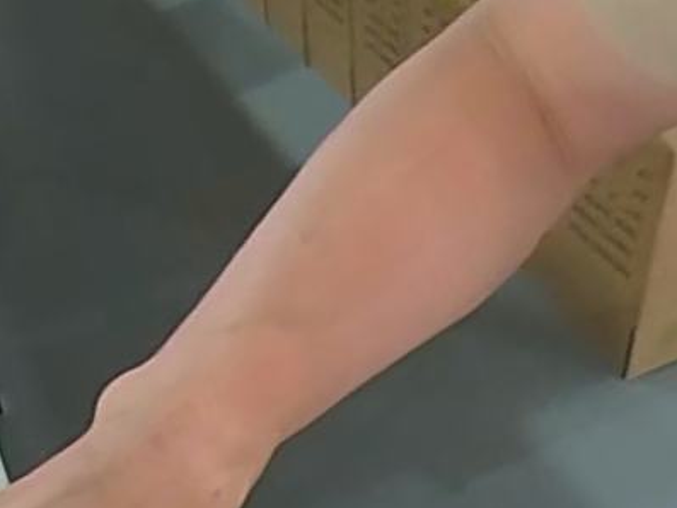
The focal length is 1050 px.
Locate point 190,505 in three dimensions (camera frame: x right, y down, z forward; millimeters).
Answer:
(-38, 65, 269)

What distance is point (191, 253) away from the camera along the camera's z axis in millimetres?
1793

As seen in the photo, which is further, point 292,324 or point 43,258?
point 43,258

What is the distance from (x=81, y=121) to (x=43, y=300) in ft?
0.98

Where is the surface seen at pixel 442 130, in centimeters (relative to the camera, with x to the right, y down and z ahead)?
(3.5, -4.2, 36.1)

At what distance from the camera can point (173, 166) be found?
5.796ft

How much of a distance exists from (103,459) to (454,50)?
0.20 meters

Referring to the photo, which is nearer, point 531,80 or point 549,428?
point 531,80

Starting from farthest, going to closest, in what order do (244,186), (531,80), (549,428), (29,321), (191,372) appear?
1. (244,186)
2. (29,321)
3. (549,428)
4. (531,80)
5. (191,372)

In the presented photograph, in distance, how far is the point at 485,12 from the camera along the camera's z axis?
0.39 m

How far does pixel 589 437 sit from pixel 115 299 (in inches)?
31.04

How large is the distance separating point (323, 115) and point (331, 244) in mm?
1619

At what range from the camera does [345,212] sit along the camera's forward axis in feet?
1.13

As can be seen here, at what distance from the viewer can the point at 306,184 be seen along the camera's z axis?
35.5cm

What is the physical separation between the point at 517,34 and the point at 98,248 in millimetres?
1427

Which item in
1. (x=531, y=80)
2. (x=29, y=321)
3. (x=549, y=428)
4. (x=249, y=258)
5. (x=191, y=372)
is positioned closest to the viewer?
(x=191, y=372)

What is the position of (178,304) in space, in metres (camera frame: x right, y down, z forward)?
(-0.274, 0.086, 1.779)

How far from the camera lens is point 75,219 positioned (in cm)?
169.7

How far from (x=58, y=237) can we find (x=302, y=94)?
0.53 meters

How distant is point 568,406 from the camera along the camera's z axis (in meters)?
1.41

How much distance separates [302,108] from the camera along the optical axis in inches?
75.63

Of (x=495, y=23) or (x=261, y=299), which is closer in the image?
(x=261, y=299)

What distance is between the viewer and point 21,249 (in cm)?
165.9
